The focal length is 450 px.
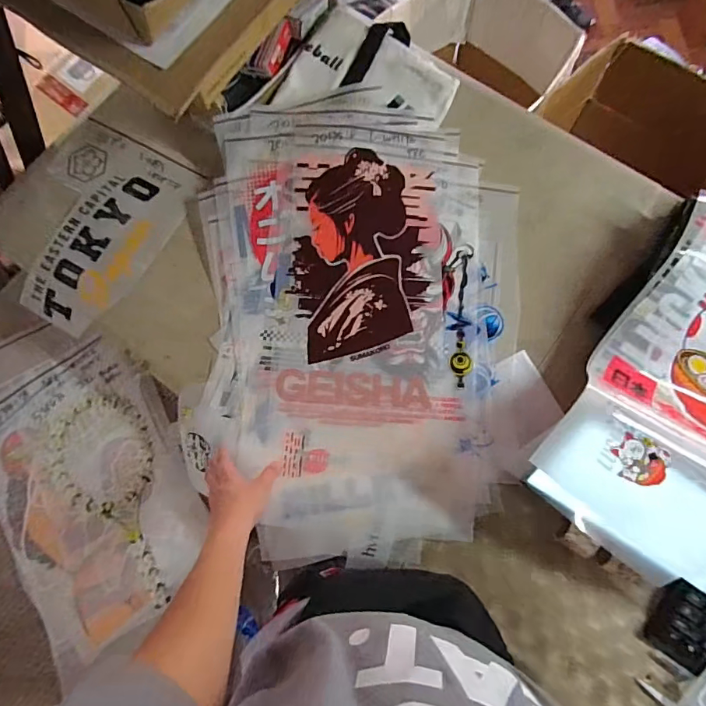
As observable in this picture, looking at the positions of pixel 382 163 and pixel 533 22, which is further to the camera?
pixel 533 22

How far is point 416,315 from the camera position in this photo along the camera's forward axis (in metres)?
0.72

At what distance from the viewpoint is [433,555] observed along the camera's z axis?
644 mm

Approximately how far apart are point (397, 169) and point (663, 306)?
44.4cm

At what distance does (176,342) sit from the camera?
729 mm

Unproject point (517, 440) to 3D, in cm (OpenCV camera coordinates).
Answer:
(23.8, 12.7, 65.9)

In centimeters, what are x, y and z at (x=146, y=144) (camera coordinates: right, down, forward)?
(-36.5, -36.9, 80.1)

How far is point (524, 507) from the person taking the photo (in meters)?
0.65

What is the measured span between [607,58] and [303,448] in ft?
4.30

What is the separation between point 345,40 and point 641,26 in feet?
6.14

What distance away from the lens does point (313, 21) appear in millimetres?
763

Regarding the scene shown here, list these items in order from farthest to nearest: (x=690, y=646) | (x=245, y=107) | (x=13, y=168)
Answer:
(x=13, y=168) → (x=245, y=107) → (x=690, y=646)

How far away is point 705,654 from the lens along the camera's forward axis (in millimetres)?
585

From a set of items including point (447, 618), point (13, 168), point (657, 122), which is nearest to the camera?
point (447, 618)

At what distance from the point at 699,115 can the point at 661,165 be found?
0.16 metres

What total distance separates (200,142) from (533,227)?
0.60m

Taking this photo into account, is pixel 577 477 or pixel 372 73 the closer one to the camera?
pixel 577 477

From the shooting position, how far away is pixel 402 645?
1.291ft

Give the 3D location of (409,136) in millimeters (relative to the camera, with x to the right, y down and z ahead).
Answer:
(94, -358, 745)

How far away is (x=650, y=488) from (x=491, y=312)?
317 millimetres

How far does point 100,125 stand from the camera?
2.640 feet

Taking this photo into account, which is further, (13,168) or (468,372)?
(13,168)

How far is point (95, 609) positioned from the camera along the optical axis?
746 mm
